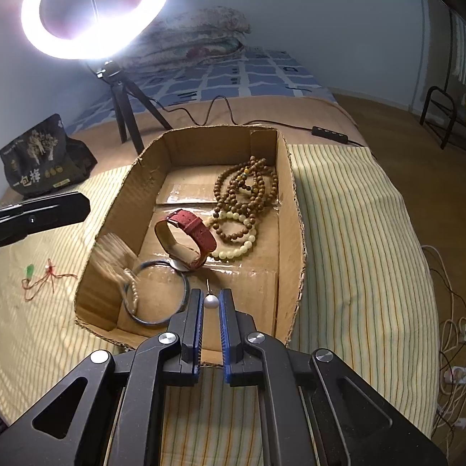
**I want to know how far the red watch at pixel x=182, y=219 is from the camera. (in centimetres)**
18.4 centimetres

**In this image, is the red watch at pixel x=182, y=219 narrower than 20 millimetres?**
No

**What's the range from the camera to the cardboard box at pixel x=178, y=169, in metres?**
0.307 metres

